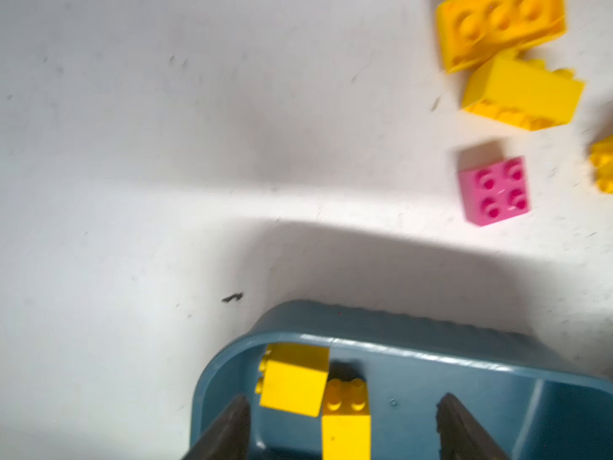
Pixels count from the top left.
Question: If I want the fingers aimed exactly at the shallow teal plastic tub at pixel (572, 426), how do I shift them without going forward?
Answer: 15.4 centimetres to the right / 9.7 centimetres down

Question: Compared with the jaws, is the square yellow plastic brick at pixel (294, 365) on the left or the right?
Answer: Left

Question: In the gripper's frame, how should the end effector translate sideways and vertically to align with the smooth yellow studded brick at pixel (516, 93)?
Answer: 9.0 centimetres to the right / 8.8 centimetres up

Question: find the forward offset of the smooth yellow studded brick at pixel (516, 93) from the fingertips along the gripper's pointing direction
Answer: 9.9 centimetres

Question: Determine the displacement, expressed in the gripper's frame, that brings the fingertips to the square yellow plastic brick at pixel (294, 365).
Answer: 2.8 centimetres to the left / 5.4 centimetres down / 6.6 centimetres forward

